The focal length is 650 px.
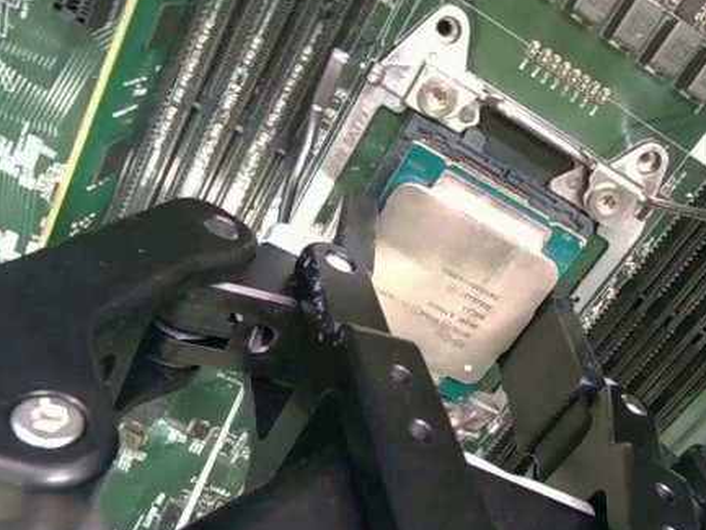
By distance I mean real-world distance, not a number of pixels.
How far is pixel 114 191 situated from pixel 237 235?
6.1 centimetres

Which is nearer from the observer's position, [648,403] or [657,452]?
[657,452]

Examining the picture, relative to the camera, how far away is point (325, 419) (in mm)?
89

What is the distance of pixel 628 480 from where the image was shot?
0.088m

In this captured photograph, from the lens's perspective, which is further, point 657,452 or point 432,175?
point 432,175

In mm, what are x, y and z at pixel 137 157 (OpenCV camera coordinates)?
(-49, -24, 154)

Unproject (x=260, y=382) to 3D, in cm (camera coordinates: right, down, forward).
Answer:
(-1.6, 2.0, 11.0)

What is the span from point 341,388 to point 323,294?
20 mm

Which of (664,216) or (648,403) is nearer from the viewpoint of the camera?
(664,216)

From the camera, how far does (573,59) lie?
142 millimetres

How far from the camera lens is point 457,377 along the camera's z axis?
0.506 ft

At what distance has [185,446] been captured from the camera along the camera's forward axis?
0.192 metres

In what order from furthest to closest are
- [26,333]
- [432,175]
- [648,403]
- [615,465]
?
1. [648,403]
2. [432,175]
3. [615,465]
4. [26,333]

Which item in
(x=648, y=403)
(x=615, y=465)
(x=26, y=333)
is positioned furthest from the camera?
(x=648, y=403)

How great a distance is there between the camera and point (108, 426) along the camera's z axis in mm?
64

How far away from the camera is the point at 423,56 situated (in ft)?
0.471

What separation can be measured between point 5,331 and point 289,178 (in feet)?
0.307

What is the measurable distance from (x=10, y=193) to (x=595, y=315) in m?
0.150

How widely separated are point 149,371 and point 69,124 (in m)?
0.083

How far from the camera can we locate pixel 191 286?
0.096 meters

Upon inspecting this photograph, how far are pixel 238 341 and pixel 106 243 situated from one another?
0.026 m

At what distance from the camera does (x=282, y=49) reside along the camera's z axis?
14.5cm

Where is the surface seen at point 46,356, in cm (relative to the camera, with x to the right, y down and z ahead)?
(-3.1, 0.9, 6.8)
